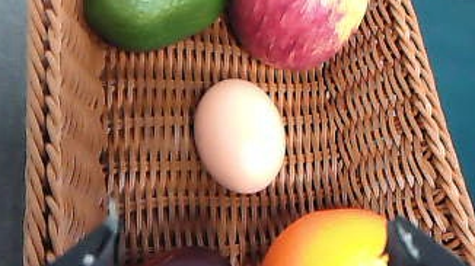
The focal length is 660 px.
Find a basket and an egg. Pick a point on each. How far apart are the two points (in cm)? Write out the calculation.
Basket: at (111, 111), depth ~ 33.7 cm
Egg: at (236, 121), depth ~ 31.5 cm
Gap across the image ~ 6.5 cm
Depth gap = 33.7 - 31.5 = 2.2 cm
Total distance = sqrt(gap across the image**2 + depth gap**2) = sqrt(6.5**2 + 2.2**2) = 6.9 cm
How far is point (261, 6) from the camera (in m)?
0.333
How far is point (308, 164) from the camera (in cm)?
35.8
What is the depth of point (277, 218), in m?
0.338
